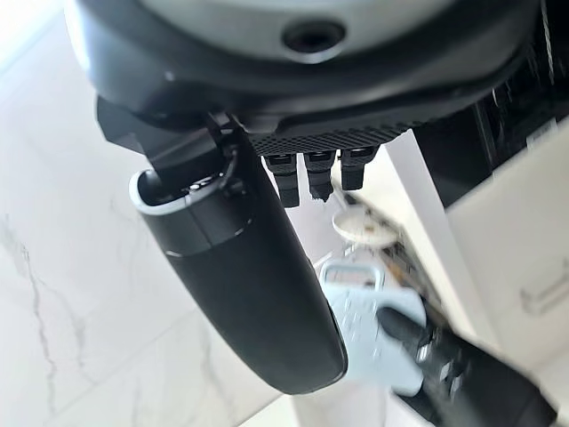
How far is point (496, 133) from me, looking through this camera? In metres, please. 0.382 m
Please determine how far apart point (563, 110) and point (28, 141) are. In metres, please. 1.051 m
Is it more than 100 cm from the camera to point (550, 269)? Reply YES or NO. NO
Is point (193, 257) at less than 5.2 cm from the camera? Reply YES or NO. NO
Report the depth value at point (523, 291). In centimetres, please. 58.1 cm
